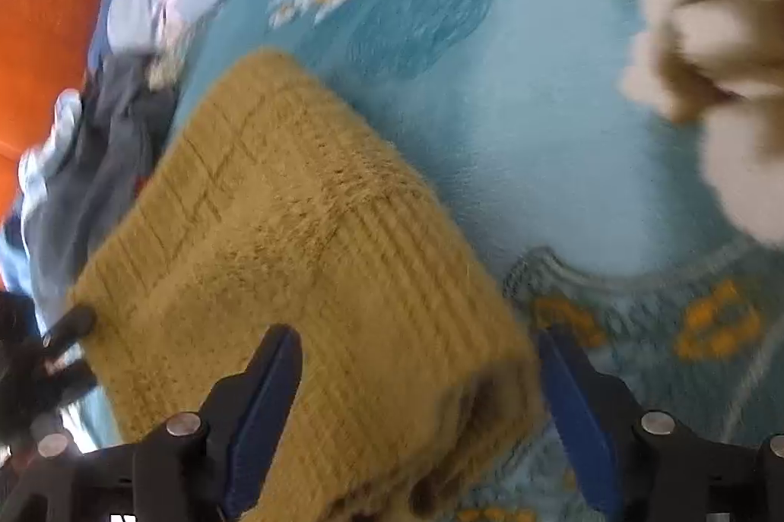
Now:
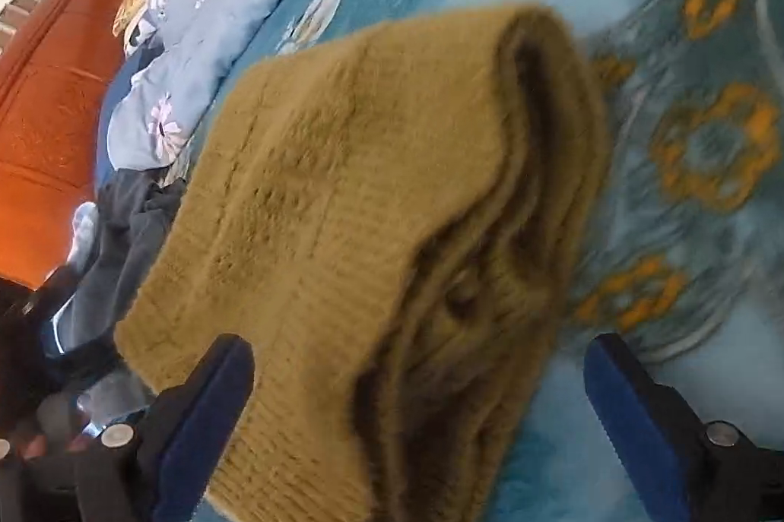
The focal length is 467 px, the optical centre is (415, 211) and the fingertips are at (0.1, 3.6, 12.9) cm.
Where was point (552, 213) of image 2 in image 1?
[464, 457]
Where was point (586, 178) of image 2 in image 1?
[509, 433]
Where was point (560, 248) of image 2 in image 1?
[463, 476]
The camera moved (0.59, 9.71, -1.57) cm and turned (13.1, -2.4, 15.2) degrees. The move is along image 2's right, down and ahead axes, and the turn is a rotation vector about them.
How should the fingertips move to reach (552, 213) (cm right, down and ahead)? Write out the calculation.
In image 1: (464, 457)
Lens distortion: too large to triangulate
Estimated depth ≈ 12.6 cm
Right of the camera = (x - centre x) × depth / focal length = (552 - 415) × 12.6 / 467 = 3.7 cm
Down from the camera = (y - centre y) × depth / focal length = (213 - 211) × 12.6 / 467 = 0.1 cm
From the fingertips = (right, down, depth) - fingertips = (3.7, 0.1, 12.6) - (0.1, 3.6, 12.9) = (3.6, -3.5, -0.3) cm
Between the fingers? no
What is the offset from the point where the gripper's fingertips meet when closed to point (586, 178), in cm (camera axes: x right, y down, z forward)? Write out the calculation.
In image 1: (509, 433)
Lens distortion: large, but it has little effect on this depth
Corrected for the turn = (509, 433) rotated by (-13.1, 2.4, -15.2) degrees = (624, 542)
Disparity in y = 542 - 178 = 364 px
Pixels from centre = 542 - 211 = 331 px
Depth = (focal length × move down - pixels from centre × move ahead) / disparity = (467 × 9.71 - 331 × (-1.57)) / 364 = (4534.57 - (-519.67)) / 364 = 5054.24 / 364 = 13.9 cm
Right of the camera ≈ 5.4 cm
Down from the camera ≈ -1.0 cm
From the fingertips = (right, down, depth) - fingertips = (5.4, -1.0, 13.9) - (0.1, 3.6, 12.9) = (5.3, -4.6, 1.0) cm
Between the fingers? no
